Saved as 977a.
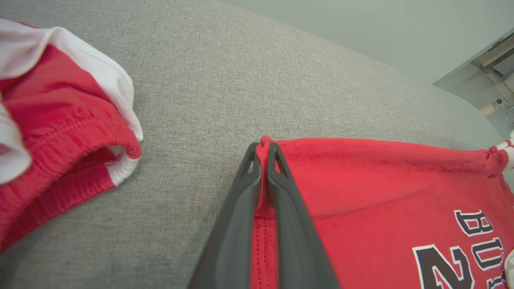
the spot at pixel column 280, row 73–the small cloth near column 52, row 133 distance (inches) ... 7
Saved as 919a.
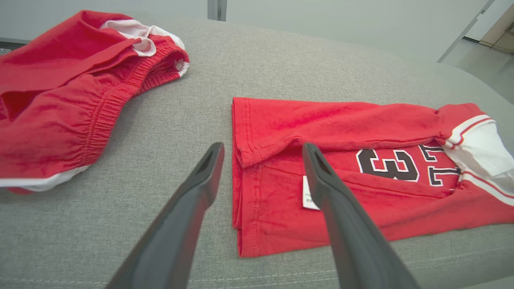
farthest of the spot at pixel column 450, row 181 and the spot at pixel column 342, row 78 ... spot at pixel column 342, row 78
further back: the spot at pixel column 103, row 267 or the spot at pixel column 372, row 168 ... spot at pixel column 372, row 168
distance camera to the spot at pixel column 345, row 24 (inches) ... 28
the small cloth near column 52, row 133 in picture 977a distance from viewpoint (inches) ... 3
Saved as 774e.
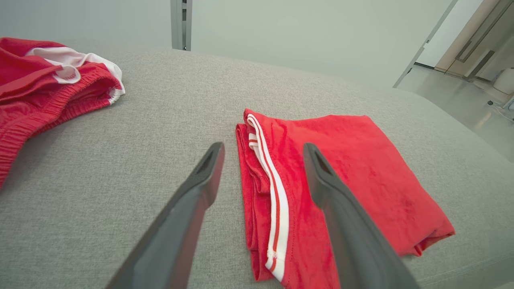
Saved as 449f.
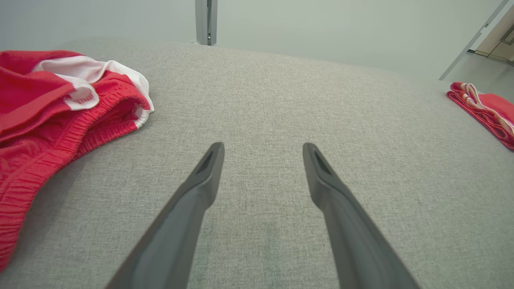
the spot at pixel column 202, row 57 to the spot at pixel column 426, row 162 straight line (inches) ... 13
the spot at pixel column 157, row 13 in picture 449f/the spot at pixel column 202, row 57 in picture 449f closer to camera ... spot at pixel column 202, row 57 in picture 449f
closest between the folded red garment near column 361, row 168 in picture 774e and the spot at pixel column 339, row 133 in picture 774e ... folded red garment near column 361, row 168 in picture 774e
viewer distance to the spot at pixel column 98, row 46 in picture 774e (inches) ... 14
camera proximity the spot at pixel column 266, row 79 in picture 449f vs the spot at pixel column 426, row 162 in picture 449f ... spot at pixel column 426, row 162 in picture 449f
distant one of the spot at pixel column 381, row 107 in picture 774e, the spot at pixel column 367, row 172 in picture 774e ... spot at pixel column 381, row 107 in picture 774e
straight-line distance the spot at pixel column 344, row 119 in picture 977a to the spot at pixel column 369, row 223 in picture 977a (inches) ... 4
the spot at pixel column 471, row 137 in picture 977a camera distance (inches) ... 13
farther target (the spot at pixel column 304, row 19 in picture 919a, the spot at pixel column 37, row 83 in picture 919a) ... spot at pixel column 304, row 19 in picture 919a
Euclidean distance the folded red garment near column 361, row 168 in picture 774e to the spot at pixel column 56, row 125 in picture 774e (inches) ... 13
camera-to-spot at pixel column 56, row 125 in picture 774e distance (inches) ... 8
